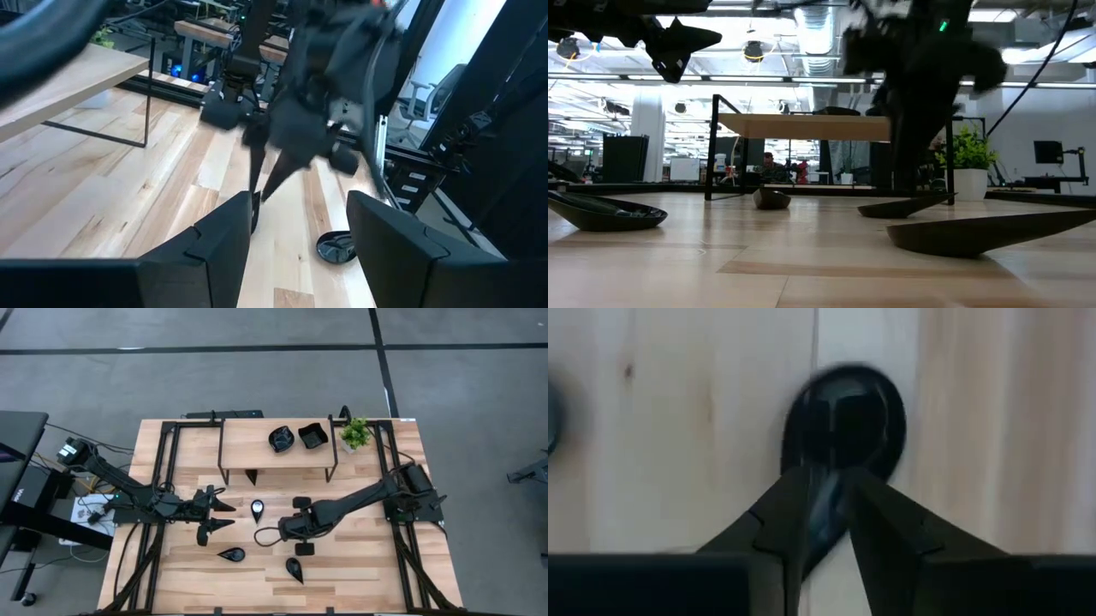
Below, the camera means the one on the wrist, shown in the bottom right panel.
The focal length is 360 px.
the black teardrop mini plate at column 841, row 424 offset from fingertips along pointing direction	4.1 centimetres
